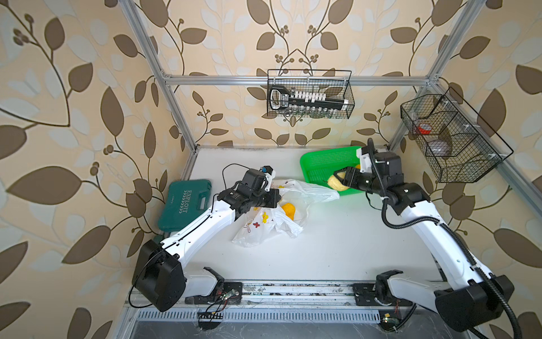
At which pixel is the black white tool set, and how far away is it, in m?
(281, 97), 0.855 m
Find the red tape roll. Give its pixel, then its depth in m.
(424, 128), 0.828 m
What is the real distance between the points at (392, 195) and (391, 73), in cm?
66.5
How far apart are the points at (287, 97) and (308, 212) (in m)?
0.496
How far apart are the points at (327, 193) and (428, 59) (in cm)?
71.7
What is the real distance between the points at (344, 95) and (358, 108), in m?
0.127
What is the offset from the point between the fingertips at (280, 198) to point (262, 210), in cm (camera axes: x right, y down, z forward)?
-7.0, 4.6, -1.4
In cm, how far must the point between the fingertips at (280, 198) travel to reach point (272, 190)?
10.8
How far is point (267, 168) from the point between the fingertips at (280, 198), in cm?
14.3
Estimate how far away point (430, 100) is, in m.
0.950
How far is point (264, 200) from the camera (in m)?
0.697
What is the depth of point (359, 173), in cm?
67.3
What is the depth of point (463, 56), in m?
0.798
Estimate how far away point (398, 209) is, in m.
0.523
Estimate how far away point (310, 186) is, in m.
0.897
